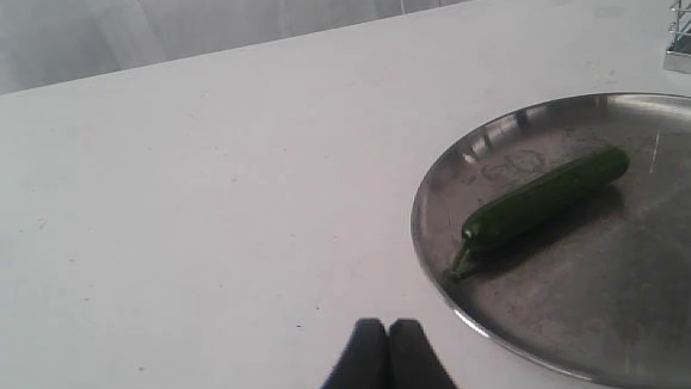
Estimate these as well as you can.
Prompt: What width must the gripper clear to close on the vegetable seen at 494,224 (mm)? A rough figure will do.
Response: It's about 21 mm across.

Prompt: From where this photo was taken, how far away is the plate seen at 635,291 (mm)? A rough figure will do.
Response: Estimated at 276 mm.

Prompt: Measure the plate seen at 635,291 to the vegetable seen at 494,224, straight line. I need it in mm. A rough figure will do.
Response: The distance is about 71 mm.

